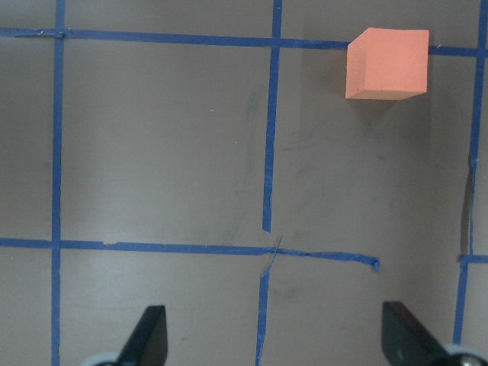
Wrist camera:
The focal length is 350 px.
Distance from the fingertips to the orange block: 0.283 m.
